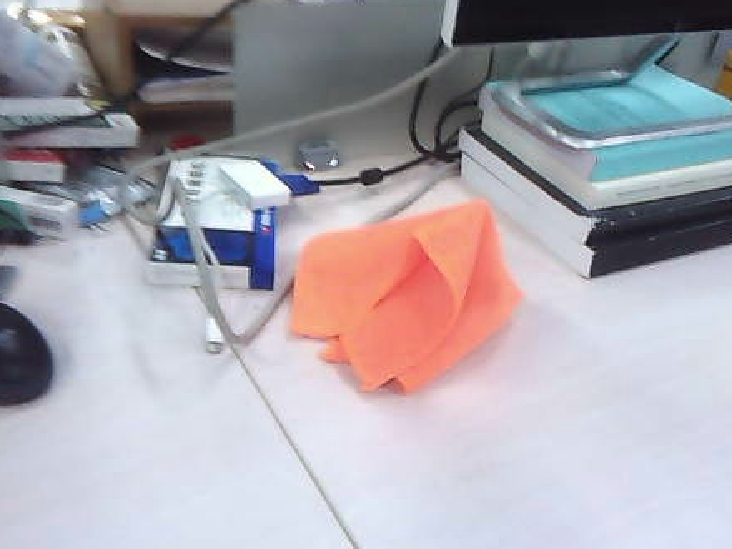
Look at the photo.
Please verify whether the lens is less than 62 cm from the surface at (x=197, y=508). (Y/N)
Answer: Y.
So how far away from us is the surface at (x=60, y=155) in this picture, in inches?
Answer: 27.5 in.
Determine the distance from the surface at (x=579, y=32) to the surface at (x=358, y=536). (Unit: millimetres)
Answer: 465 mm.
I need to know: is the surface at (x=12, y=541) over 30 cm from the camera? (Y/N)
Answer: Y.
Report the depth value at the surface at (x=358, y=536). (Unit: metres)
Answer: 0.420 m.
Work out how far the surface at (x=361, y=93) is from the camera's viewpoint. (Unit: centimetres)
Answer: 78.2 cm.
